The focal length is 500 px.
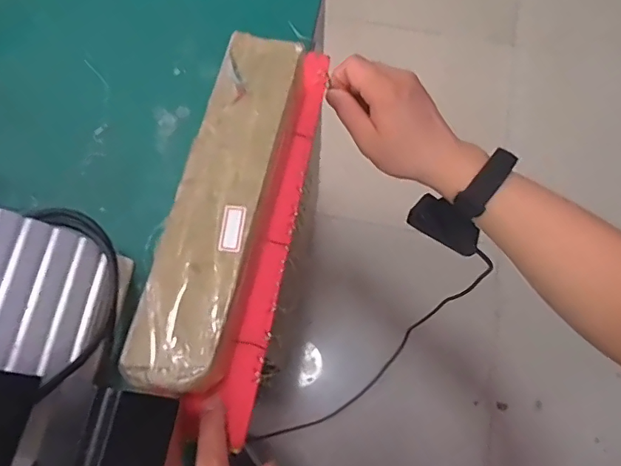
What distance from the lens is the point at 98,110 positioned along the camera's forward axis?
1.577 feet

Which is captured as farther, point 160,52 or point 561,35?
point 561,35

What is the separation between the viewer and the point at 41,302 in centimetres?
34.8

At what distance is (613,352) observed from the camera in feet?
1.341

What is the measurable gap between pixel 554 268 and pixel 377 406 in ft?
2.472

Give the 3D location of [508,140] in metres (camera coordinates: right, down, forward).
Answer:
(0.702, -0.327, 1.766)

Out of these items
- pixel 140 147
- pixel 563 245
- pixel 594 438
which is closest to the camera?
pixel 563 245

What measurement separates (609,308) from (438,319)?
73.7cm

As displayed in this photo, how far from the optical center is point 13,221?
34.2 centimetres

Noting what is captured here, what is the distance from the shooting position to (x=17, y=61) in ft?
1.640

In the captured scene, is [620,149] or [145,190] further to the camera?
[620,149]

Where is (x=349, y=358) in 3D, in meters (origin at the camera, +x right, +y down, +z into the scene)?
(0.089, 0.287, 1.141)

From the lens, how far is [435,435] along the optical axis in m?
1.086

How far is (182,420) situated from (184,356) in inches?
2.55

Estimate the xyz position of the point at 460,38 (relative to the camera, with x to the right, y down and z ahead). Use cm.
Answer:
(52.3, -68.1, 173.9)

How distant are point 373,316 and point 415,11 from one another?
1.144 m

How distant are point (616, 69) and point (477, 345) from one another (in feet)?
3.385

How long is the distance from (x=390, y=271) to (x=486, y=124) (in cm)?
91.7

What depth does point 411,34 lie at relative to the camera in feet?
5.755

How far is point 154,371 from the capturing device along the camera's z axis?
31.9 cm

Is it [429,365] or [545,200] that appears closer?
[545,200]

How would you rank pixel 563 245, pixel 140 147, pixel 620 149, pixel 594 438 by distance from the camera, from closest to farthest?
pixel 563 245
pixel 140 147
pixel 594 438
pixel 620 149

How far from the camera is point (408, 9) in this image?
173.3 cm
